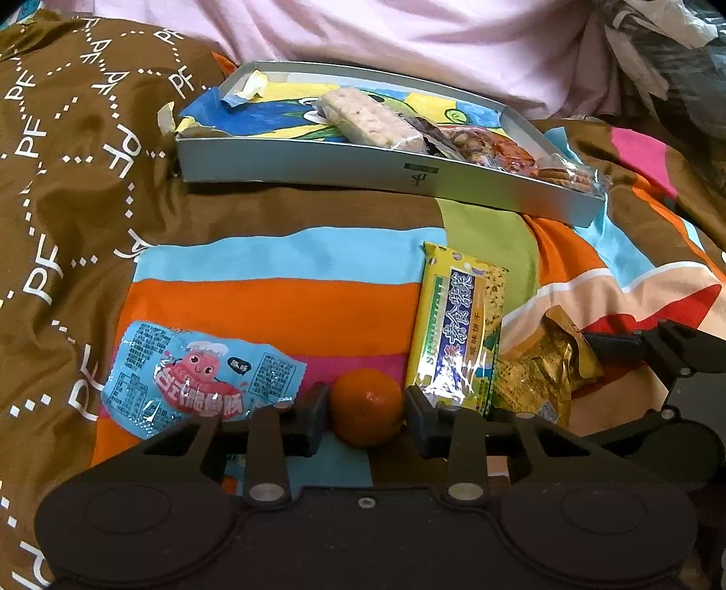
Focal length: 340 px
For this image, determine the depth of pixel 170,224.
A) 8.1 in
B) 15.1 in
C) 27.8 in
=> A
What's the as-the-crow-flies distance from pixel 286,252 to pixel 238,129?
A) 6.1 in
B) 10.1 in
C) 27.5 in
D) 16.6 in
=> A
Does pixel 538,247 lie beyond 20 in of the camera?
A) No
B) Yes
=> A
